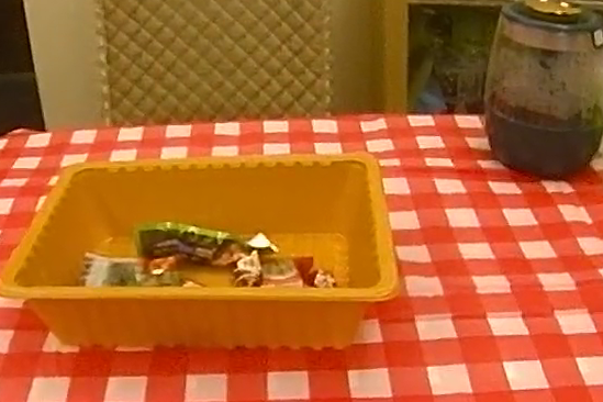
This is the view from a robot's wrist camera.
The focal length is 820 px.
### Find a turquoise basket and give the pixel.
not in the image

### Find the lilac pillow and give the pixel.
not visible

